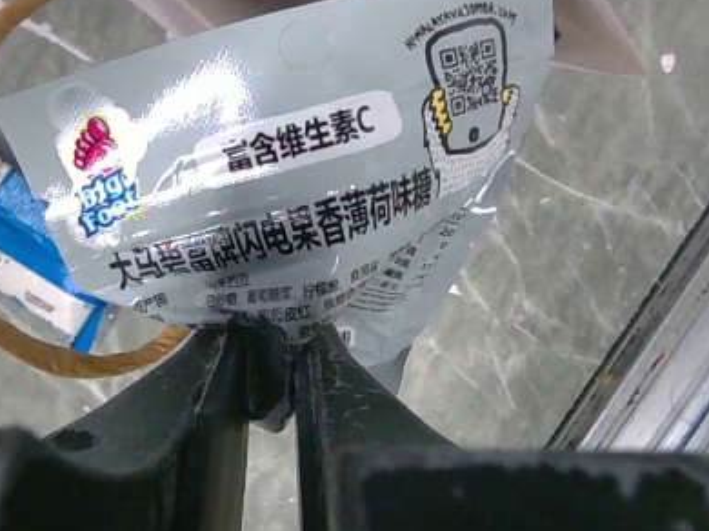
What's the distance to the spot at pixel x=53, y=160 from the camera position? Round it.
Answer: approx. 10 cm
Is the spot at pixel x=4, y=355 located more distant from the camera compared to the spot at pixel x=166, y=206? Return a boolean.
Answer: true
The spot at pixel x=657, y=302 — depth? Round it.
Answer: approx. 44 cm
